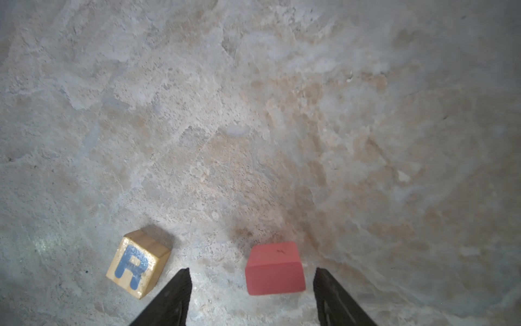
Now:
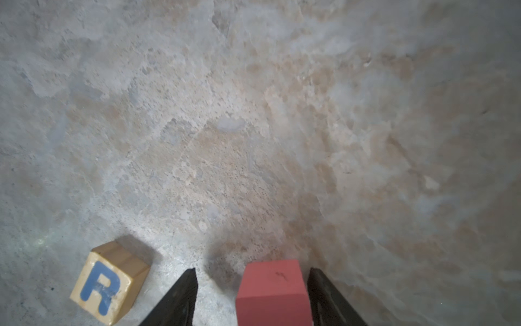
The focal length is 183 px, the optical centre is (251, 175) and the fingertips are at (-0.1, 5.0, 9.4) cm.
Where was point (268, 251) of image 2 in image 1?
[270, 235]
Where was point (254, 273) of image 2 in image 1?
[259, 251]
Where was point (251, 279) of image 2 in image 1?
[256, 255]
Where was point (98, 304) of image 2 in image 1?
[129, 280]
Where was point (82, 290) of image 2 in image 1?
[117, 269]
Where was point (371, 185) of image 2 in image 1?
[354, 179]
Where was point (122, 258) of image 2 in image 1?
[148, 242]
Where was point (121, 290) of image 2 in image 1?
[149, 268]
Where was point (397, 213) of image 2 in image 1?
[376, 202]
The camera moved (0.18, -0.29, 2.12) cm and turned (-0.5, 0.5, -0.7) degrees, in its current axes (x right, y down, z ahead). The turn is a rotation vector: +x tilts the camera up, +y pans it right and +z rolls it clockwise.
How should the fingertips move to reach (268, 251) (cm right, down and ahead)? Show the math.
Match in image 1: (270, 235)
Lens distortion: small
With the camera's turn undone = (270, 235) rotated by (0.5, -0.5, 0.7) degrees = (268, 233)
Parallax in y = 233 - 251 = -18 px
Pixels from centre = 233 - 175 = 58 px
Depth = (focal length * move down - pixels from centre * move ahead) / parallax = (183 * (-0.29) - 58 * 2.12) / (-18) = (-53.07 - 122.96) / (-18) = -176.03 / (-18) = 9.8 cm
Right of the camera: about 0.9 cm
Down from the camera: about 3.8 cm
Offset = (right, down, depth) - fingertips = (0.9, 3.8, 9.8) - (-0.1, 5.0, 9.4) = (1.0, -1.2, 0.4) cm
Between the fingers? maybe
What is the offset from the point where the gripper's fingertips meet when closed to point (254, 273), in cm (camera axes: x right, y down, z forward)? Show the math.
Match in image 1: (259, 251)
Lens distortion: small
With the camera's turn undone = (259, 251) rotated by (0.5, -0.5, 0.7) degrees = (256, 249)
Parallax in y = 249 - 273 = -24 px
Pixels from centre = 249 - 175 = 74 px
Depth = (focal length * move down - pixels from centre * move ahead) / parallax = (183 * (-0.29) - 74 * 2.12) / (-24) = (-53.07 - 156.88) / (-24) = -209.95 / (-24) = 8.7 cm
Right of the camera: about 0.2 cm
Down from the camera: about 4.4 cm
Offset = (right, down, depth) - fingertips = (0.2, 4.4, 8.7) - (-0.1, 5.0, 9.4) = (0.3, -0.6, -0.7) cm
Between the fingers? yes
